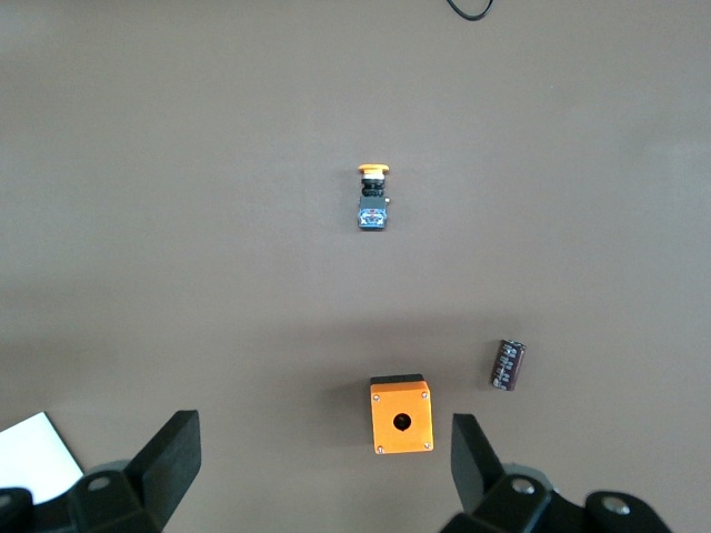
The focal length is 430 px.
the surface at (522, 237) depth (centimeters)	56.8
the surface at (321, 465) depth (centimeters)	59.3
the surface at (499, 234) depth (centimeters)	56.8
